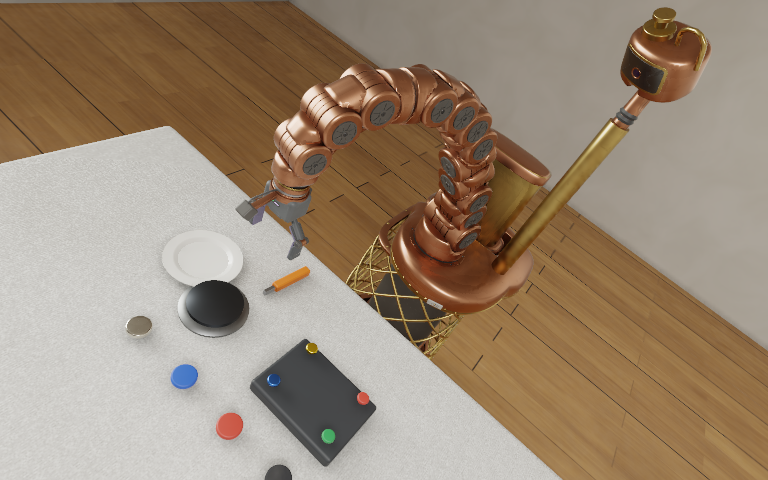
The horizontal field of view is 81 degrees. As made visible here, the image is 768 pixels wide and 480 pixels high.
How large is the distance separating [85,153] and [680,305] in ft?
12.304

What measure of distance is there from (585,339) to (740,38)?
208.9 cm

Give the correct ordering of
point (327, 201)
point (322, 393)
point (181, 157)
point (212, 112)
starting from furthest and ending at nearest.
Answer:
point (212, 112)
point (327, 201)
point (181, 157)
point (322, 393)

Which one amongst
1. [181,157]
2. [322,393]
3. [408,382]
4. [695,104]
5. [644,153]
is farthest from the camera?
[644,153]

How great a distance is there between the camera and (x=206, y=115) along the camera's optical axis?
276.9cm

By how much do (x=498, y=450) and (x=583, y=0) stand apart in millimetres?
3235

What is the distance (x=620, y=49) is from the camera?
10.328 feet

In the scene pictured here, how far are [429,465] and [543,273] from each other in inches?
88.53

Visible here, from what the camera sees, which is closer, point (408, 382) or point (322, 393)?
point (322, 393)

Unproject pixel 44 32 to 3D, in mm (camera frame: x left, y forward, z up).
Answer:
(2054, 2730, 1255)

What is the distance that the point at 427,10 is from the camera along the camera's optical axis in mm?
3807

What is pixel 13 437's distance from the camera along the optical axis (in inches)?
28.20

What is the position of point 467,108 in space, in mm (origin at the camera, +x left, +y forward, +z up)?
(-152, 823, 240)

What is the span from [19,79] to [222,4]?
2.035 metres

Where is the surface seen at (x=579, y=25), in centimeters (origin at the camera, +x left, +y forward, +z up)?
(-139.9, 323.0, 153.5)

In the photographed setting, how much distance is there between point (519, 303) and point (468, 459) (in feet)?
5.863

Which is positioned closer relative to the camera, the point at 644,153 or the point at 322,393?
the point at 322,393

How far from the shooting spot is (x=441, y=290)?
1.226m

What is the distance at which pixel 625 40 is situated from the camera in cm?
311.1

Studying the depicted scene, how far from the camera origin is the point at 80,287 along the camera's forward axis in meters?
0.924

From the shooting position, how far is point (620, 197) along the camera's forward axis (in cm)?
352.9

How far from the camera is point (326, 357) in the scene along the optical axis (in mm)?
1026

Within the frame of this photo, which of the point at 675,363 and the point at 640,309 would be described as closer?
the point at 675,363
